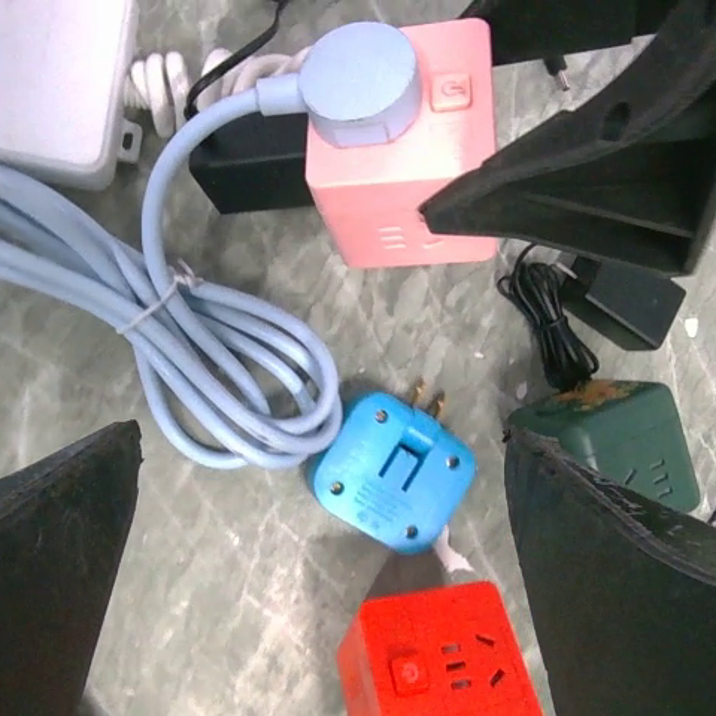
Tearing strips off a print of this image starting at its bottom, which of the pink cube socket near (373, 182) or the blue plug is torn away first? The blue plug
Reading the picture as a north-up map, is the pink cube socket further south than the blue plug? No
